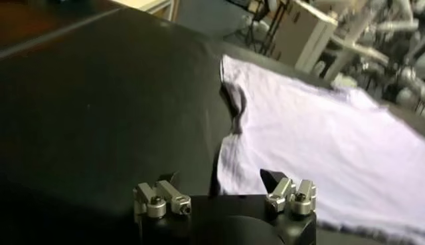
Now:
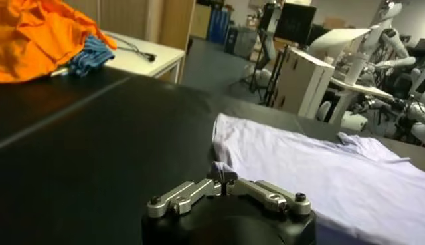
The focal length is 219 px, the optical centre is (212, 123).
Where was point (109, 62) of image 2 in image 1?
out of view
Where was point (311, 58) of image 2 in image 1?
[315, 12]
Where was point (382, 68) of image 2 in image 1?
[383, 32]
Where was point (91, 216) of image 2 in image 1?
[88, 140]
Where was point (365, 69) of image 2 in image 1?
[366, 29]
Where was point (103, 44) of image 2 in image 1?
out of view
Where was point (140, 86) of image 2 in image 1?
[132, 19]
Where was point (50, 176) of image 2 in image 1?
[41, 100]
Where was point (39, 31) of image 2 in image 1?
out of view
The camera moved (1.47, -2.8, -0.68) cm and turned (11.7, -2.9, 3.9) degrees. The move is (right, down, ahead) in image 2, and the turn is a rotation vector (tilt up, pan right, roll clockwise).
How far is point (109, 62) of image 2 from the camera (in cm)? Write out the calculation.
Same point in image 1: out of view, so can't triangulate
Depth by eye: about 75.7 cm
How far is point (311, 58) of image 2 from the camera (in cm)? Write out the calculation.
Same point in image 1: (315, 12)
Lens distortion: small
Corrected for the turn = (315, 12) rotated by (-11.7, 2.9, -3.9) degrees = (314, 55)
Parallax in x = 314 - 311 = 3 px, too small to triangulate
Depth by eye: about 142.3 cm
